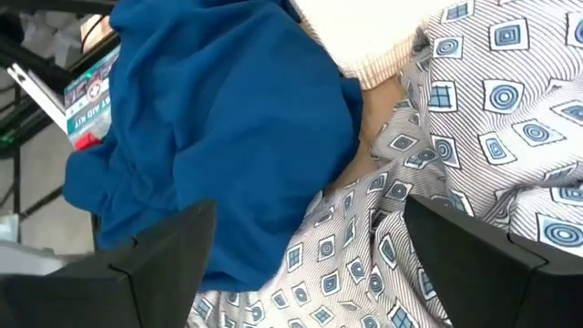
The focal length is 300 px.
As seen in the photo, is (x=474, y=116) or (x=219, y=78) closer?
(x=474, y=116)

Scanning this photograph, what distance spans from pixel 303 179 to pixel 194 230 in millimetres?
179

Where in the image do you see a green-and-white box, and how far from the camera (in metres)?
(89,96), 0.436 metres

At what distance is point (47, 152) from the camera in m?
1.995

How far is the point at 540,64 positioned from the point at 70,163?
52.2 cm

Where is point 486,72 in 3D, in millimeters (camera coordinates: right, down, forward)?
(93, -44, 140)

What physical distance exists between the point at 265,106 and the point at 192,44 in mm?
102

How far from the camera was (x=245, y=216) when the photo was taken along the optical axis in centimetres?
26.3

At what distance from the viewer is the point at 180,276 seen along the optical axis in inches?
3.07

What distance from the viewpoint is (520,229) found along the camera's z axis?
120mm

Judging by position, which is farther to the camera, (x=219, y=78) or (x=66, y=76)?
(x=66, y=76)

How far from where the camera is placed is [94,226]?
1.396 feet

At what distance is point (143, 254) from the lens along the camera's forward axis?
6.4 centimetres

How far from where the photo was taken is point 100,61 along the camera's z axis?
45.0cm

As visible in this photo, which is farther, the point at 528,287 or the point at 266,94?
the point at 266,94

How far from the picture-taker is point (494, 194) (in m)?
0.147

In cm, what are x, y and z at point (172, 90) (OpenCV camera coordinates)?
(-11.2, -6.9, 27.9)

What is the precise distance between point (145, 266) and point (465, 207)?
0.157 m
